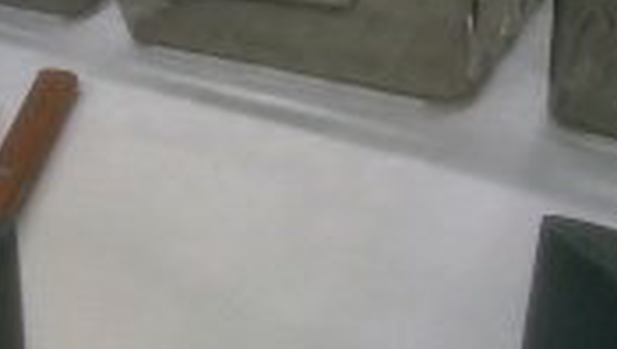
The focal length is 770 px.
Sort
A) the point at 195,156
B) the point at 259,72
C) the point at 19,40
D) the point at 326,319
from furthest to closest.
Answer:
the point at 19,40, the point at 259,72, the point at 195,156, the point at 326,319

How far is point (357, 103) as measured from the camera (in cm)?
26.4

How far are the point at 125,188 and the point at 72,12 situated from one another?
0.128 meters

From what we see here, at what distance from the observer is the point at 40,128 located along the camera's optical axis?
269mm

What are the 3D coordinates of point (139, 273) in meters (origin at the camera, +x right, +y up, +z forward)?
(-0.051, -0.029, 0.224)

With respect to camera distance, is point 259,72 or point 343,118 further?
point 259,72

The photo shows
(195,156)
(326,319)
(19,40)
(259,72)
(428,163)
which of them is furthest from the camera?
(19,40)

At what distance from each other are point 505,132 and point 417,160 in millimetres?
28

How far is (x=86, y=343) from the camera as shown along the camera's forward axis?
0.207m

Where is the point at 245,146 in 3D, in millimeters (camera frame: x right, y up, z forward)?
(-22, 9, 258)

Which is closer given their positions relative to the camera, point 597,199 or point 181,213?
point 597,199

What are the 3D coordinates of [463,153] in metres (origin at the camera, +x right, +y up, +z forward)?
(0.045, 0.006, 0.239)

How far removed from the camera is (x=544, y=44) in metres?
0.269

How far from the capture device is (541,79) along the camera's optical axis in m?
0.256

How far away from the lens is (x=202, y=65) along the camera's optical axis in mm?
297

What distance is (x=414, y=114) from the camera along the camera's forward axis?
0.836ft

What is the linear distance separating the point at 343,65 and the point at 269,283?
8.6 centimetres

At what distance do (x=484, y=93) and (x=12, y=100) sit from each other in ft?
0.602

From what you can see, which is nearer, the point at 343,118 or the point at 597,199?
the point at 597,199

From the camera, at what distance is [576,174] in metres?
0.225

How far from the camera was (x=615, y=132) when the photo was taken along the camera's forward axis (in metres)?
0.226

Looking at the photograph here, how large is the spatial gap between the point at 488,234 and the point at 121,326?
104mm
